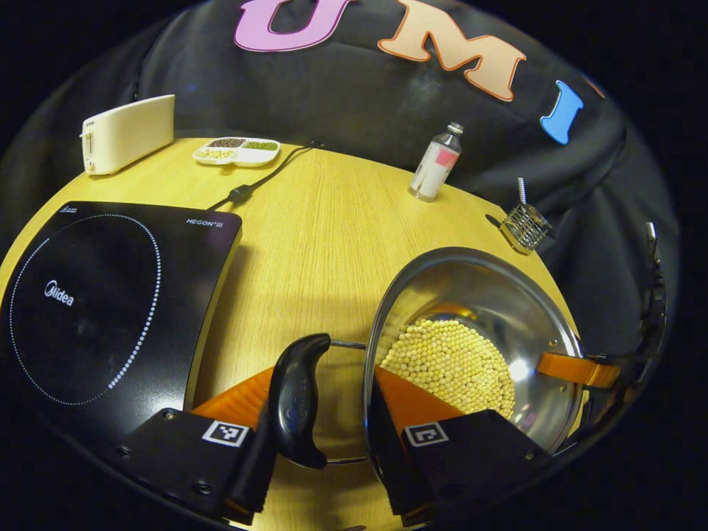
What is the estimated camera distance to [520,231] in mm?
410

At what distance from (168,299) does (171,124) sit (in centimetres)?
52.9

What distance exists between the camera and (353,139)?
48.7 centimetres

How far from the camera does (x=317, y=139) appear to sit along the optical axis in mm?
486

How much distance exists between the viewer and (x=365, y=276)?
241 mm

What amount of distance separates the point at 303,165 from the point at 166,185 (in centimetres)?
24.8

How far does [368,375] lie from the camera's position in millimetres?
98

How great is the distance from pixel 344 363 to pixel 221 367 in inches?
3.65

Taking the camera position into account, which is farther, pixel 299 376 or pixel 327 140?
pixel 327 140

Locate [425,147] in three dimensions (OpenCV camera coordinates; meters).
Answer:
(0.182, -0.324, 0.489)

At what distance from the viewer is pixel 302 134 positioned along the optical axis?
0.474 metres

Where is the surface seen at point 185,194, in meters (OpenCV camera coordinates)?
(-0.227, -0.114, 0.249)

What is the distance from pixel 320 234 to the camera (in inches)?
10.49

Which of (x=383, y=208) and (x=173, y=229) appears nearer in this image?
(x=173, y=229)

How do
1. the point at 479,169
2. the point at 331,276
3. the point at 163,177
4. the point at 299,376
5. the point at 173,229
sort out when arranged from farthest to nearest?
1. the point at 479,169
2. the point at 163,177
3. the point at 331,276
4. the point at 173,229
5. the point at 299,376

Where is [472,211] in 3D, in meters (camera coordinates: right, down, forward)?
(0.275, -0.141, 0.484)

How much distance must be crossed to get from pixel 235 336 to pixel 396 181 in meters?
0.444

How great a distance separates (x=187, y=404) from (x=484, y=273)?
0.249 m

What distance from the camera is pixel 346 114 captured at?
1.415 feet

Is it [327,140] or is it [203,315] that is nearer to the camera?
[203,315]

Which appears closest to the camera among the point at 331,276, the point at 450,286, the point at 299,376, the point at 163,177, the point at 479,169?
the point at 299,376

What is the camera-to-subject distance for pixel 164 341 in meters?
0.091

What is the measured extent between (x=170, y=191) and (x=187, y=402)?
0.316 m
